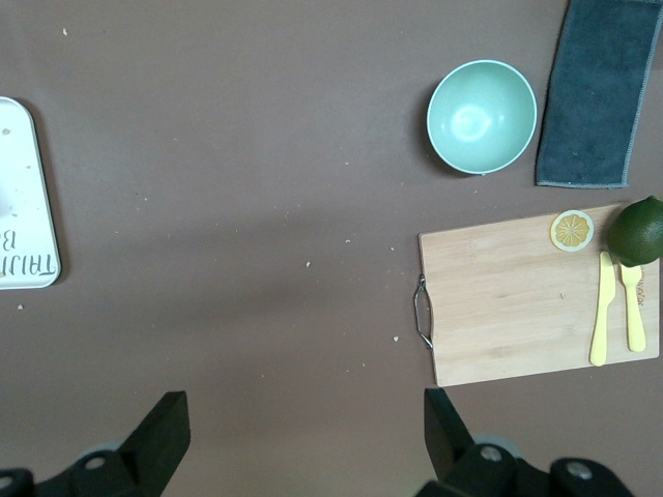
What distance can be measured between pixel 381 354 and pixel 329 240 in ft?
0.627

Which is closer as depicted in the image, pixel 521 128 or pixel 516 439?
pixel 521 128

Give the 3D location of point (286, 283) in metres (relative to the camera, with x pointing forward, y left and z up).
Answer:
(0.585, 0.069, -0.048)

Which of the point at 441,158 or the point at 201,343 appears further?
the point at 201,343

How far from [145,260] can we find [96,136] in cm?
18.3

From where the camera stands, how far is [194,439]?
640 mm

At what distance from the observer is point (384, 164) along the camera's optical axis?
55.0 cm

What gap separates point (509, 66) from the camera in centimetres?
47.5

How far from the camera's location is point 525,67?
522 mm

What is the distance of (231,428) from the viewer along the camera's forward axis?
24.98 inches

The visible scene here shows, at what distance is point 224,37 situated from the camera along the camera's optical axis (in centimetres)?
52.0

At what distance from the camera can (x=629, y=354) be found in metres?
0.587

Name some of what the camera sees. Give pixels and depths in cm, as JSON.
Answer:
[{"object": "cutting board", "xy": [508, 300], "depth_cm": 57.4}, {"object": "green bowl", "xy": [482, 116], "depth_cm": 52.4}]

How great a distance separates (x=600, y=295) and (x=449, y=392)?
26.0 cm

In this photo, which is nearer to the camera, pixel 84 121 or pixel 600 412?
pixel 84 121

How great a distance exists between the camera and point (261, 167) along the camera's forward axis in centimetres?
55.3

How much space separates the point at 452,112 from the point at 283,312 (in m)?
0.363

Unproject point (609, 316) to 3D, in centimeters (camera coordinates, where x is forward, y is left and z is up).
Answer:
(57.5, -39.9, -9.6)
